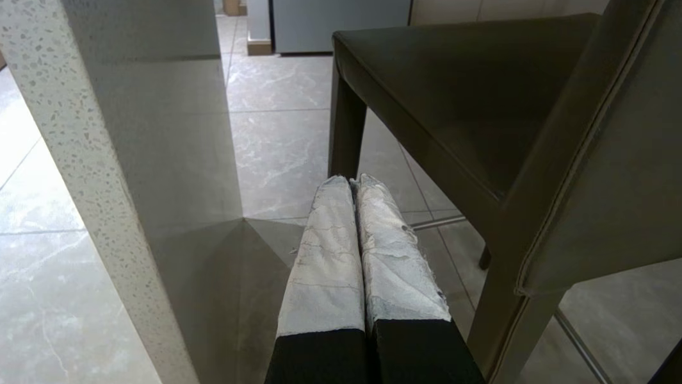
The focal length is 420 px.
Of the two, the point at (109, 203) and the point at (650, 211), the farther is the point at (109, 203).
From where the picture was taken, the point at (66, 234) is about 99.1 centimeters away.
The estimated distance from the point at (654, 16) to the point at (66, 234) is 116.6 centimeters.
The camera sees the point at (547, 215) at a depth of 24.2 centimeters.
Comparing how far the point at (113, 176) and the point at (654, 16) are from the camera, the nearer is the point at (654, 16).
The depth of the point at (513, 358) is 32.7 centimeters.
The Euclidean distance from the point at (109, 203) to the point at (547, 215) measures 28.3 centimeters.
